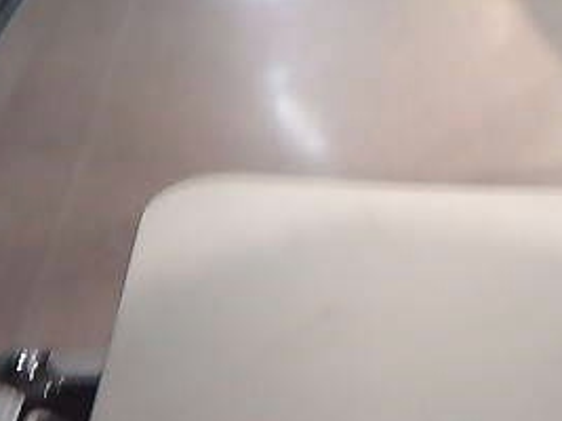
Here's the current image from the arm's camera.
the spot at pixel (131,407) further from lens than the spot at pixel (293,285)
(Y/N)
=> N
Guess how far the spot at pixel (179,150) is from the lens. Tell me briefly.
=> Looks like 7.4 ft.
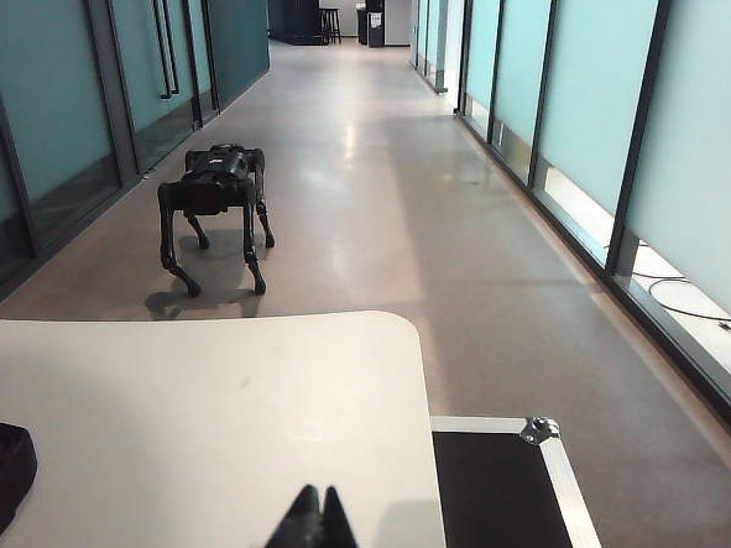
the spot at pixel (565,184) further from lens than the spot at pixel (598,281)
(Y/N)
=> Y
Guess how far the glossy floor at (463,228) is from the lens. Tell me briefly.
=> Looks like 9.3 ft.
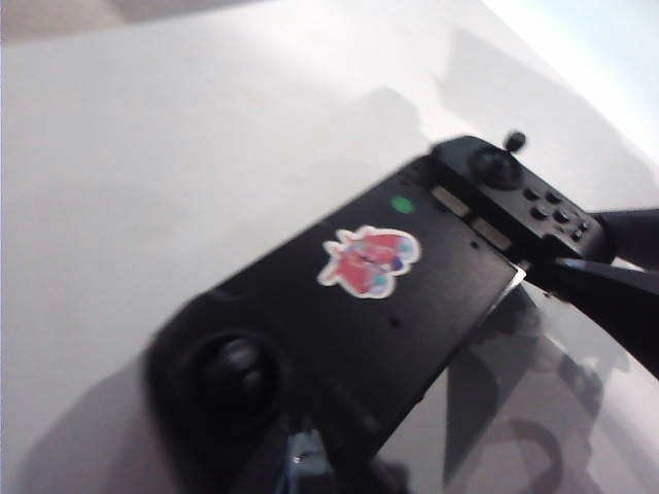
the spot at pixel (170,178) further from lens than the spot at pixel (307,399)
(Y/N)
=> Y
Guess how far the reddish sticker at (370,260) is from the lens. Tell me briefly.
=> Looks like 0.7 ft.
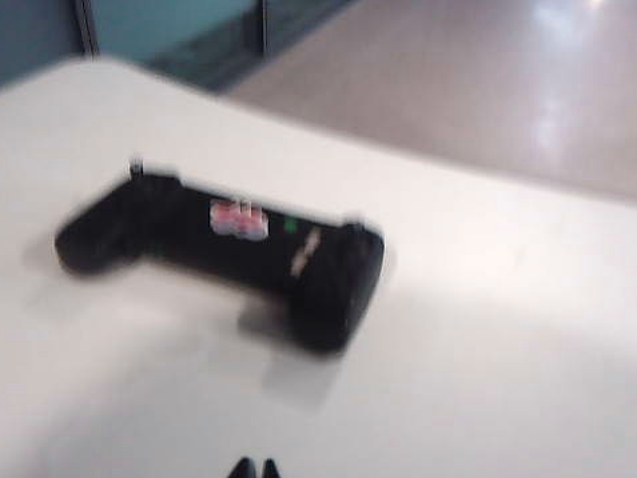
the blurred remote at (231,253) further from lens than the spot at pixel (115,475)
(Y/N)
=> Y
Guess how far the spot at pixel (561,27) is from the lens. Tell me briefly.
=> Looks like 10.3 ft.
